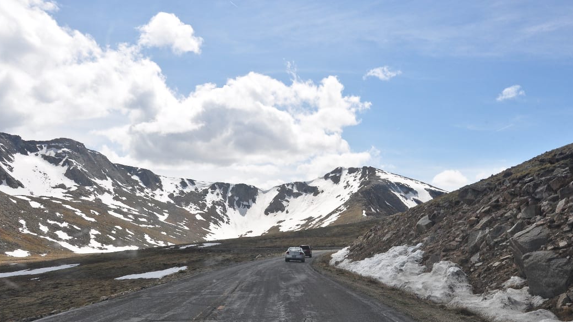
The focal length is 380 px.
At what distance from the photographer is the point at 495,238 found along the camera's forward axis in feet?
54.0

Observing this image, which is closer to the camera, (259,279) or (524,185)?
(524,185)

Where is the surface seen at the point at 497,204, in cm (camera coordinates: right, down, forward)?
(1159, 237, 2010)

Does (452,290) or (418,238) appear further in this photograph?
(418,238)

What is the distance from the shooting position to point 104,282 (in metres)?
30.8

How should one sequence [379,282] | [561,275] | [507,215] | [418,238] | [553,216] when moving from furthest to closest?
1. [418,238]
2. [379,282]
3. [507,215]
4. [553,216]
5. [561,275]

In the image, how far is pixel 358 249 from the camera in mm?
36825

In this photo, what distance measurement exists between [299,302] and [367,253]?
19412 millimetres

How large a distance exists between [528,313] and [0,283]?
49.8 m

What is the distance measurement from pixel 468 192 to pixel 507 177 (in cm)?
271

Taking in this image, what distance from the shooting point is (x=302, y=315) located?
40.2ft

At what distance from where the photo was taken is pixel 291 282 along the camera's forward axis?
22.2 meters

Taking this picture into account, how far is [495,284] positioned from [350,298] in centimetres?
559

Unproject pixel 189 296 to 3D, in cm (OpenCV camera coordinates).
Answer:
(-435, 616, 1729)

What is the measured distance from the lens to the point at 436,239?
22.5 meters

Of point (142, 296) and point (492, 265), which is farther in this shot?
point (142, 296)

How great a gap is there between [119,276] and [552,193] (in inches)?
1477

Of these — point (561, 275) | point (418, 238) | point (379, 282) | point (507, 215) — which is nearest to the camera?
point (561, 275)

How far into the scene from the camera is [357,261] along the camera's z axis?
105 ft

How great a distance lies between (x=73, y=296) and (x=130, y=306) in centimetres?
871

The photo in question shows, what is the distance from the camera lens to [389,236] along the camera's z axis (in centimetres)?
3211

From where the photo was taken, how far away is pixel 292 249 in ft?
149

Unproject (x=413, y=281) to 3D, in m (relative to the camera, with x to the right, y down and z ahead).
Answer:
(6.19, 5.86, 17.95)
